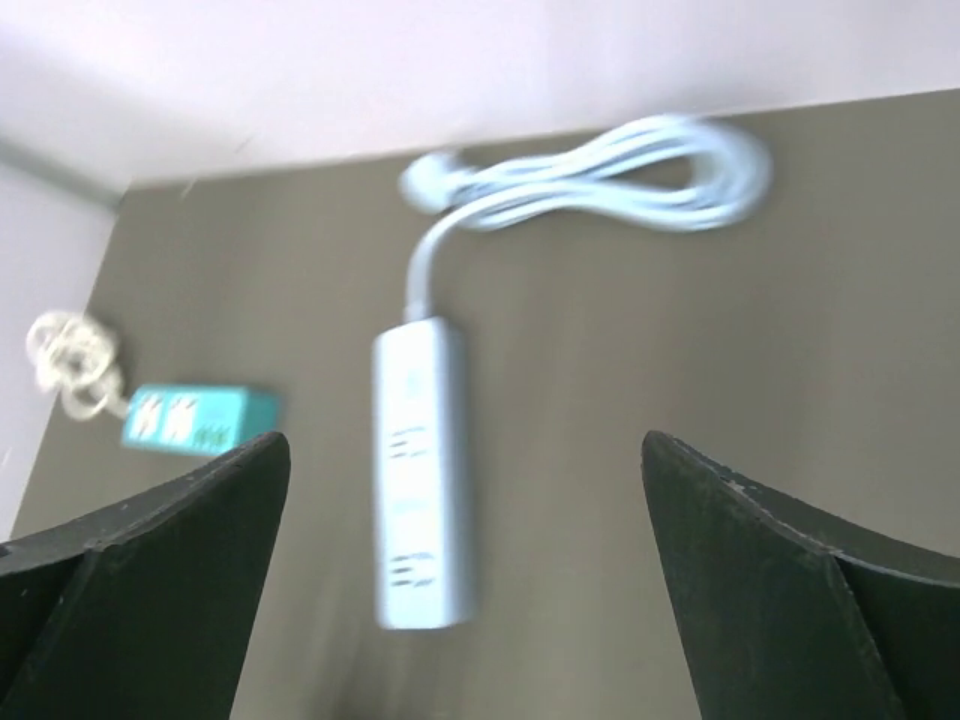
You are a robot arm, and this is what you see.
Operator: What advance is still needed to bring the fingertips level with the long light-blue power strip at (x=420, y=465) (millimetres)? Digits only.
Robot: 89
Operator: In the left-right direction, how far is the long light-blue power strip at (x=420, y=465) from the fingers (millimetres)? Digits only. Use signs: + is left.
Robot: 29
